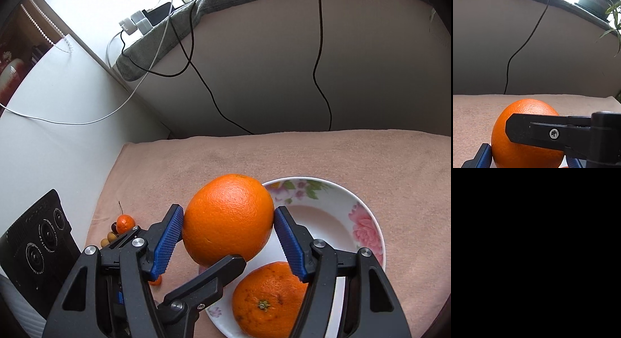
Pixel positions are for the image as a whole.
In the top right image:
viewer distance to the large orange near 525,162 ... 91 mm
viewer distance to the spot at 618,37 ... 337 mm
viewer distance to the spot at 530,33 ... 357 mm
